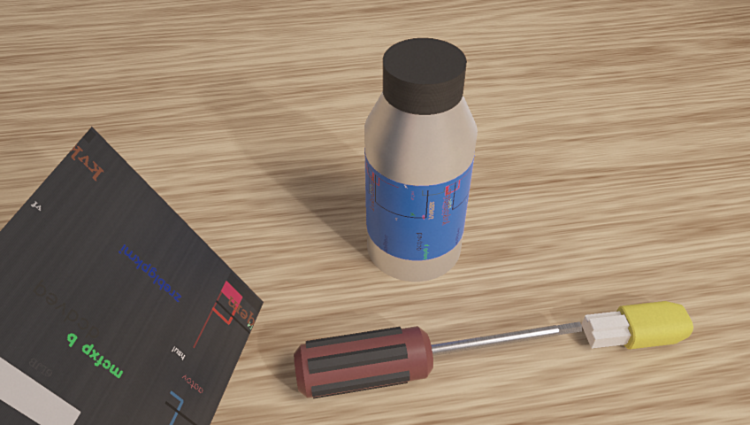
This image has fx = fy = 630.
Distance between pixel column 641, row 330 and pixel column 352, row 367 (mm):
115 mm
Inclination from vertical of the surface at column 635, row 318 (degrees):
89 degrees
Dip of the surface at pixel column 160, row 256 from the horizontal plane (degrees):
60 degrees
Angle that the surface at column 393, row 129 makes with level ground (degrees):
65 degrees
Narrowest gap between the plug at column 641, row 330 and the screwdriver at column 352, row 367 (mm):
4 mm
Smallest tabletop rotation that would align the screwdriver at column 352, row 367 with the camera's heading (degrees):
80 degrees
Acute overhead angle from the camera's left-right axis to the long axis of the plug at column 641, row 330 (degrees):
7 degrees
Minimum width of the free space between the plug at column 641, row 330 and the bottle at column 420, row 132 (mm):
60 mm
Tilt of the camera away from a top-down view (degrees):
44 degrees
